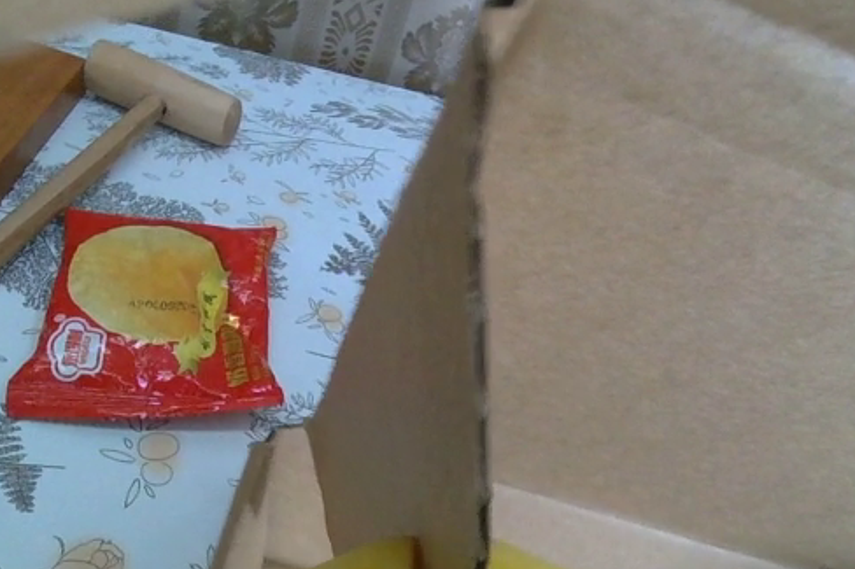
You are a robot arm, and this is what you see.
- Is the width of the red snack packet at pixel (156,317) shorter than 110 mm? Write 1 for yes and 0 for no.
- 1
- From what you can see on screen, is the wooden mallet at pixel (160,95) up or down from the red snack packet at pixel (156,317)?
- up
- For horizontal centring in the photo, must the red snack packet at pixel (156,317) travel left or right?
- right
